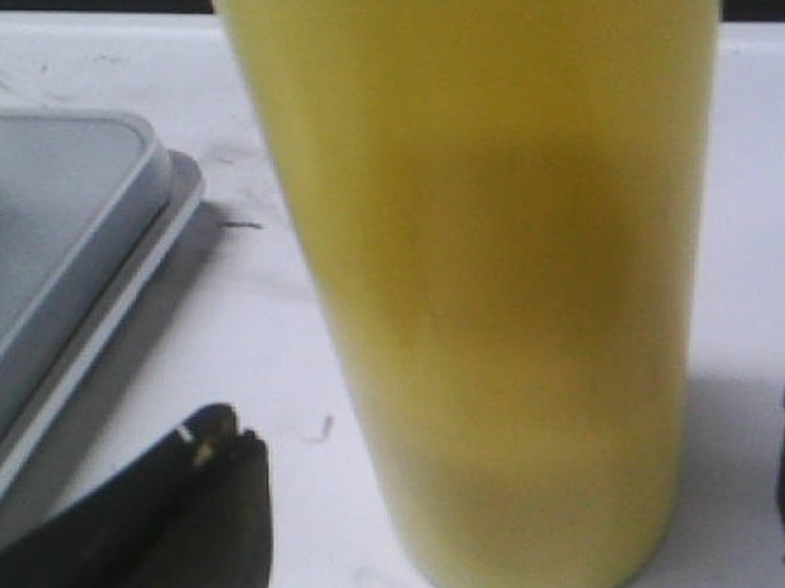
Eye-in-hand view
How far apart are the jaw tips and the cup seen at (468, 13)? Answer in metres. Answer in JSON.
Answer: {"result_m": 0.063}
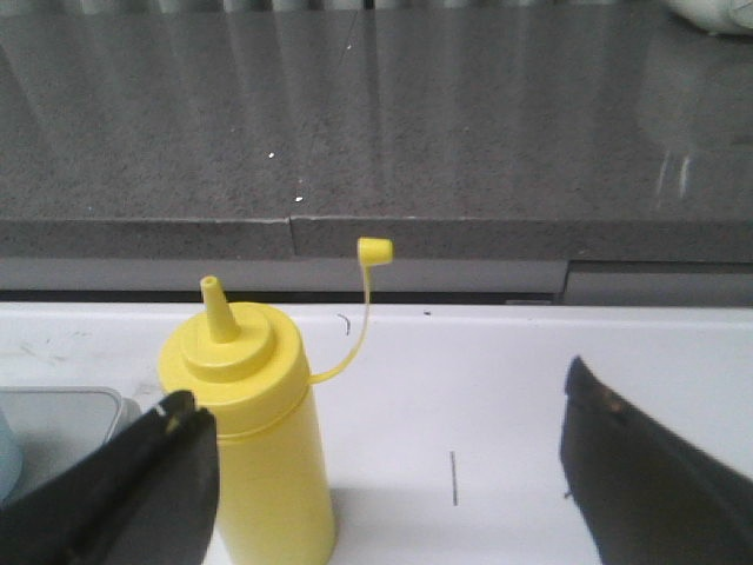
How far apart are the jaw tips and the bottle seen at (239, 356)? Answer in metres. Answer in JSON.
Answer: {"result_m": 0.127}
